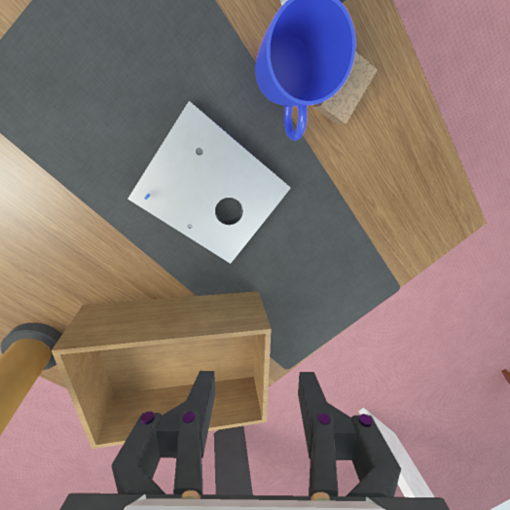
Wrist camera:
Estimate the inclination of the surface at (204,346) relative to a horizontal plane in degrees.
0
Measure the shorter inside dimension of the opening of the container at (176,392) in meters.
0.201
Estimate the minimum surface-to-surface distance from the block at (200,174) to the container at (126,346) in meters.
0.072
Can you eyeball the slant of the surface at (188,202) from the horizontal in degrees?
0
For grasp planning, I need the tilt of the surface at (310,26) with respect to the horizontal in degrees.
86
